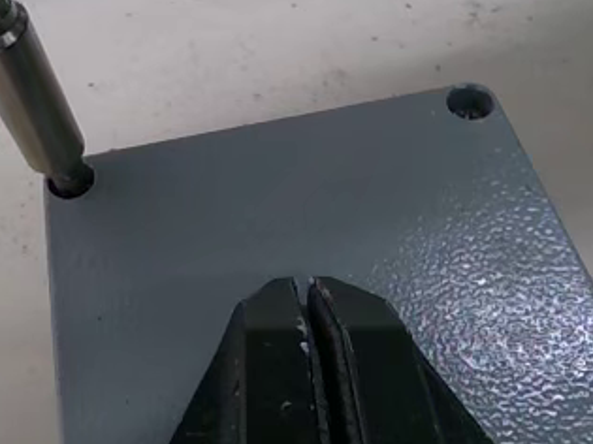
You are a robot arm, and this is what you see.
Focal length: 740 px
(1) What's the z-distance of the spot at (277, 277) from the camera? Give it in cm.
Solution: 10.9 cm
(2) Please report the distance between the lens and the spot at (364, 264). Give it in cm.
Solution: 11.1 cm
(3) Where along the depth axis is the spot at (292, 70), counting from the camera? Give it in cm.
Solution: 20.9 cm
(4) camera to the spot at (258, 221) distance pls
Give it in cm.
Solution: 11.5 cm
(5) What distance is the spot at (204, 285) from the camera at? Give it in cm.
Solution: 10.8 cm
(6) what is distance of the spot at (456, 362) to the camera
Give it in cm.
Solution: 10.2 cm
